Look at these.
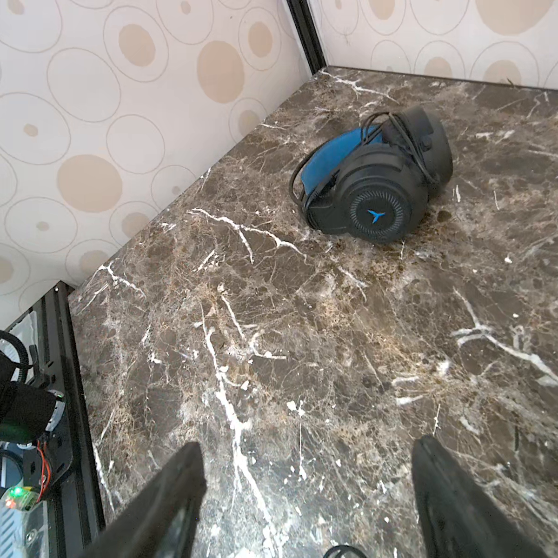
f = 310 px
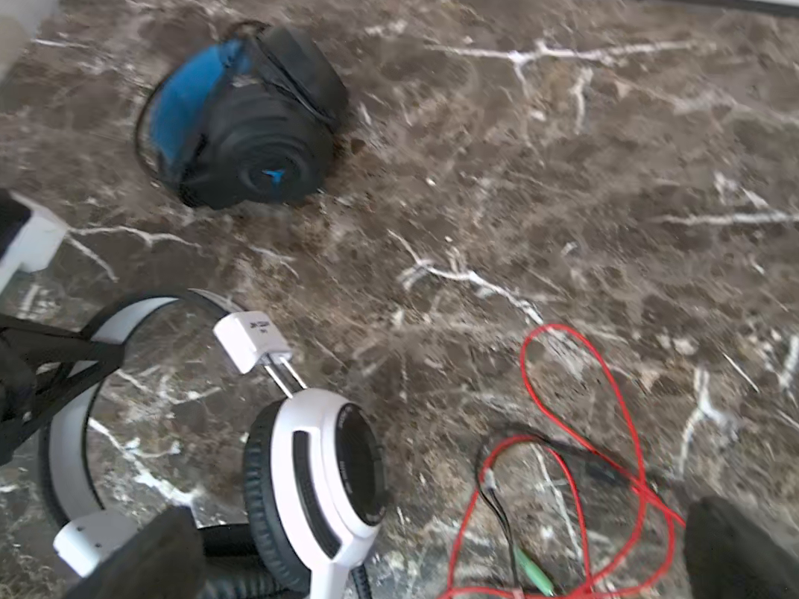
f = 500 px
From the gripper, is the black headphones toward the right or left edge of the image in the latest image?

left

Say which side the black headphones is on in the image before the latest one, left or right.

right

